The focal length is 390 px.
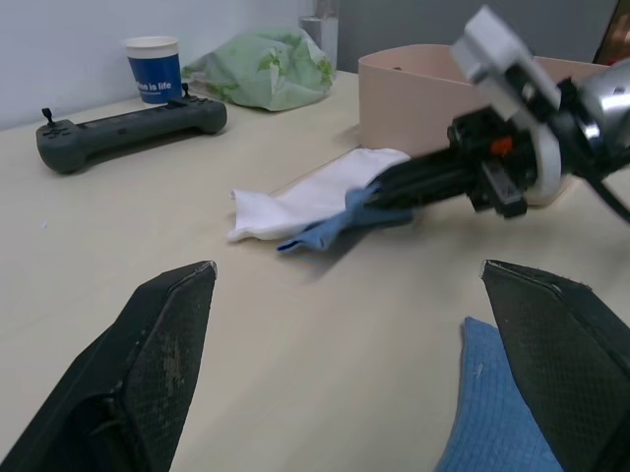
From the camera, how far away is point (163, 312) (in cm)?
6.9

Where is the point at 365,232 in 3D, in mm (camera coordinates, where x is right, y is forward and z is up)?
(42, 312, 1)

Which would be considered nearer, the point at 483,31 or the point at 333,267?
the point at 483,31

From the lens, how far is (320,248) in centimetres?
27.1

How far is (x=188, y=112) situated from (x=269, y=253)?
274 mm

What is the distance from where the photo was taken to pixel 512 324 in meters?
0.088

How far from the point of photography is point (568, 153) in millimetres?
222

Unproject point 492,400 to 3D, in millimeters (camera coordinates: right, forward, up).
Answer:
(87, 187, -81)

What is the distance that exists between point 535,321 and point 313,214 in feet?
0.835

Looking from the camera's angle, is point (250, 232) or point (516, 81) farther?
point (250, 232)

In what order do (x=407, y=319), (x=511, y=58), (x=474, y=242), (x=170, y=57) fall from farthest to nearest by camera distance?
(x=170, y=57)
(x=474, y=242)
(x=407, y=319)
(x=511, y=58)

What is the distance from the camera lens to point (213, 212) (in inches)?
13.76

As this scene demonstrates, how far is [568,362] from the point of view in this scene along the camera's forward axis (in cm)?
6.9

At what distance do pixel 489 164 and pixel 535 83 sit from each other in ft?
0.169

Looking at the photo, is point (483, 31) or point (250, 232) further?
point (250, 232)

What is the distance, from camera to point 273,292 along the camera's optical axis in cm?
26.0

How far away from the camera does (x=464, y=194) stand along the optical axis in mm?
265

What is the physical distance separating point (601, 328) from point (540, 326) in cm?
1.4

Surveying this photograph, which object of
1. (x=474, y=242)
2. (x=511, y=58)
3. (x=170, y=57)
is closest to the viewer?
(x=511, y=58)

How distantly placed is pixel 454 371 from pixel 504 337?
5.11 inches

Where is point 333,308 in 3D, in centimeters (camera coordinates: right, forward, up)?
(1.2, 24.7, -4.7)

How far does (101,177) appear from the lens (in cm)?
41.9

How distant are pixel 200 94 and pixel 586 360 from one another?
70.4 centimetres
